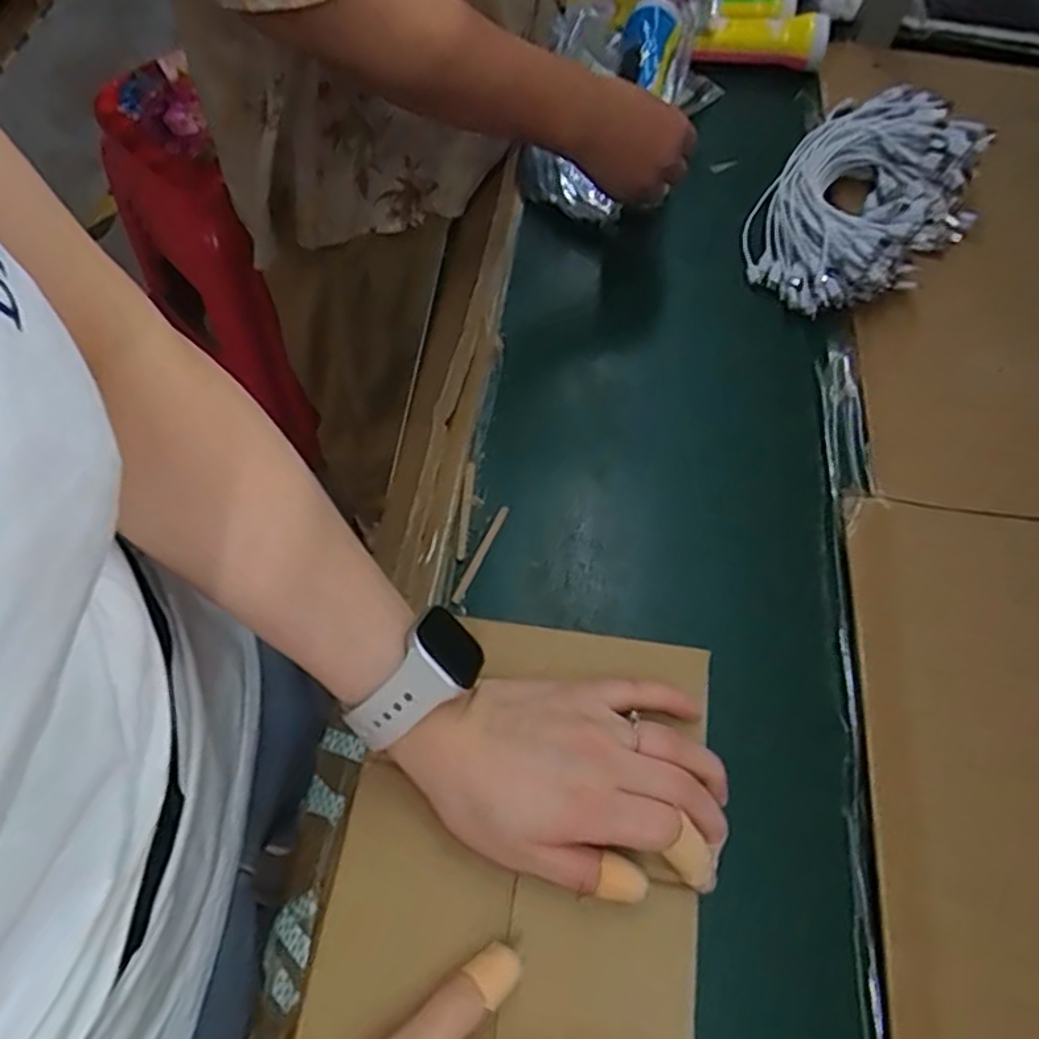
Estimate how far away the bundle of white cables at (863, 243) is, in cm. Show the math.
Edges: (942, 97), (792, 311)
Actual size ≈ 22.3 cm
Size in pixels = √((942 - 792)² + (311 - 97)²) = 261 px
Focal length ≈ 740 px
Distance = focal length · actual size / size in pixels = 740 · 22.3 / 261 = 63.2 cm
